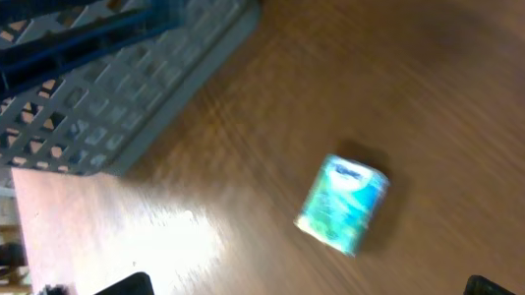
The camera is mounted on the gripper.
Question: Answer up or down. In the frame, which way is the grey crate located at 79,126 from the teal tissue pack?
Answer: up

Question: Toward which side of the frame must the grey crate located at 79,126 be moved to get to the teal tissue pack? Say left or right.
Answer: right

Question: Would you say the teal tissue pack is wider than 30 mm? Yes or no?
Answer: yes

